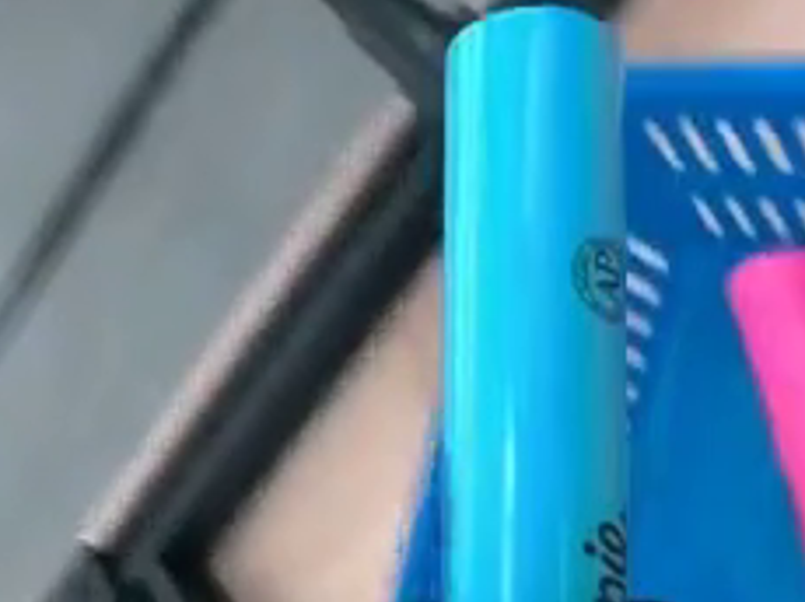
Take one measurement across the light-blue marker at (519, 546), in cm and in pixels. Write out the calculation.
Physical span ≈ 1.5 cm
Endpoints: (446, 546), (624, 546)
Span in pixels = 624 − 446 = 178 px
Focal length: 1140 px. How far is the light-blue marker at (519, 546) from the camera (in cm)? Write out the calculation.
Distance from the camera = focal length × physical span / span in pixels = 1140 × 1.5 / 178 = 9.6 cm
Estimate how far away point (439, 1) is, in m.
1.494
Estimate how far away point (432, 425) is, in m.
0.274
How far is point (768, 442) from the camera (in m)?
0.221
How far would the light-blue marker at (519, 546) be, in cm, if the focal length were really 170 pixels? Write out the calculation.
Distance from the camera = focal length × physical span / span in pixels = 170 × 1.5 / 178 = 1.4 cm
